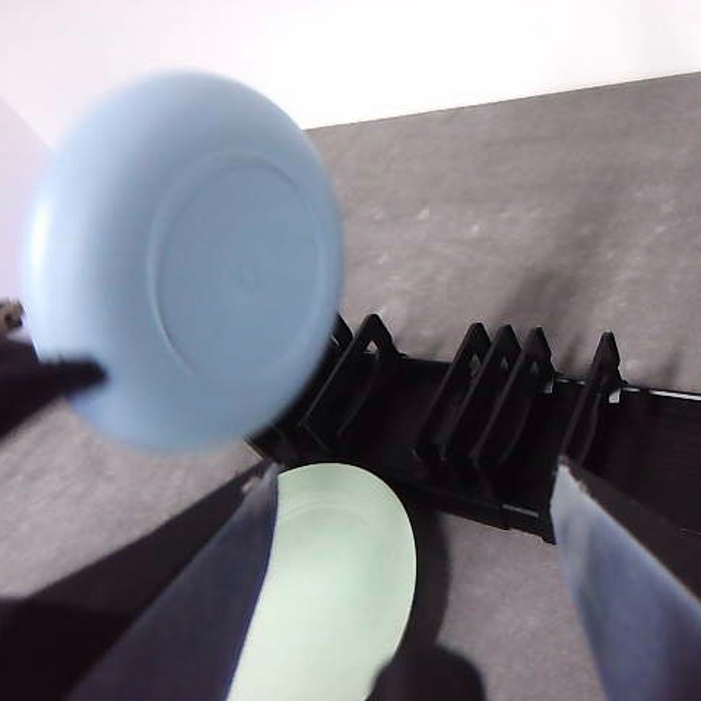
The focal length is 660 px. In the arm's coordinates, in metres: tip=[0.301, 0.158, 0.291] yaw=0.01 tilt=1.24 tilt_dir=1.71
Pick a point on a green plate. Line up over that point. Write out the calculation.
Green plate: pixel (327, 584)
Going straight down, the gripper lands: below the picture
Gap right in the picture ≈ -0.171 m
Gap up in the picture ≈ 0.152 m
Picture right, in the arm's axes = (cos(yaw), sin(yaw)) = (cos(0.01), sin(0.01)) = (1.000, 0.010)
Picture up, in the arm's axes = (-sin(yaw), cos(yaw)) = (-0.010, 1.000)
Move = gap right · picture right + gap up · picture up = -0.171 · (1.000, 0.010) + 0.152 · (-0.010, 1.000) = (-0.173, 0.150) m
New position = tip + move = (0.301, 0.158) + (-0.173, 0.150) = (0.128, 0.308) m
Length of the move = √((-0.173)² + 0.150²) = 0.229 m
Already lined up (within 0.02 m)? 0.229 ≥ 0.02, so no
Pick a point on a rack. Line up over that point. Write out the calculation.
Rack: pixel (554, 424)
Going straight down, the gripper lands: below the picture
Gap right in the picture ≈ 0.006 m
Gap up in the picture ≈ 0.219 m
Picture right, in the arm's axes = (cos(yaw), sin(yaw)) = (cos(0.01), sin(0.01)) = (1.000, 0.010)
Picture up, in the arm's axes = (-sin(yaw), cos(yaw)) = (-0.010, 1.000)
Move = gap right · picture right + gap up · picture up = 0.006 · (1.000, 0.010) + 0.219 · (-0.010, 1.000) = (0.004, 0.219) m
New position = tip + move = (0.301, 0.158) + (0.004, 0.219) = (0.305, 0.377) m
Length of the move = √(0.004² + 0.219²) = 0.219 m
Already lined up (within 0.02 m)? 0.219 ≥ 0.02, so no
